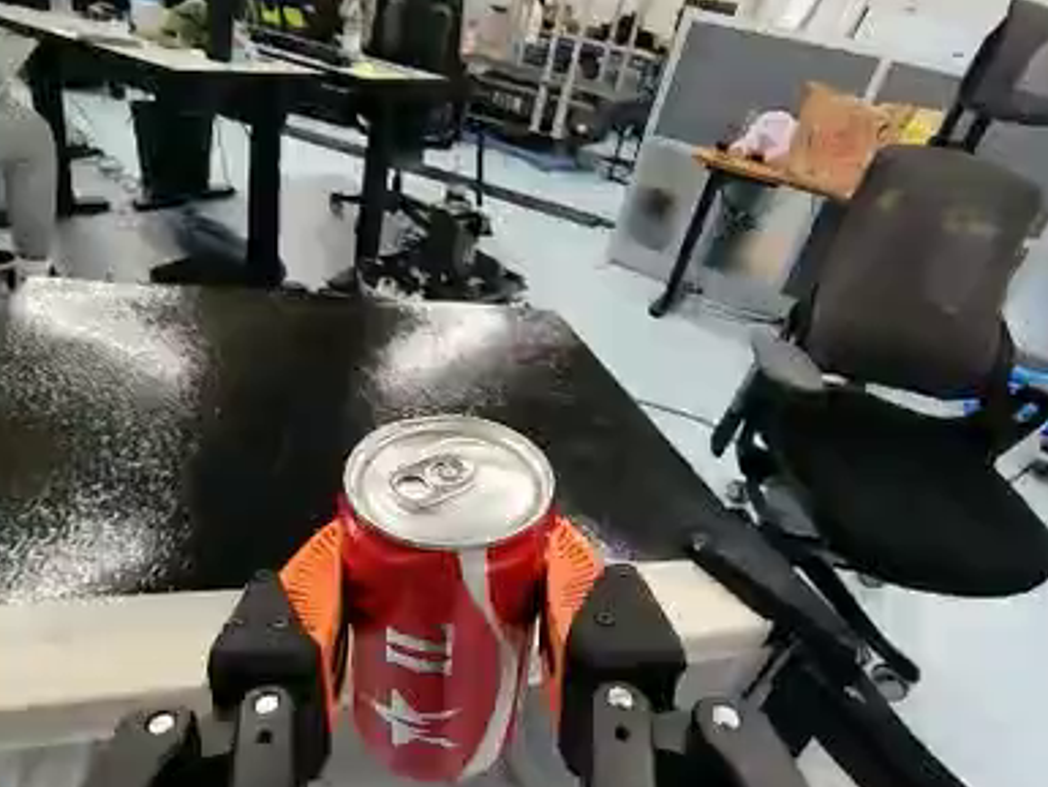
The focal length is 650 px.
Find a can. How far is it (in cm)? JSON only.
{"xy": [447, 494], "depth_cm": 16.9}
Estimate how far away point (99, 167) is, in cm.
338.7
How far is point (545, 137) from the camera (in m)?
5.74
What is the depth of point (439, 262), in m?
2.46
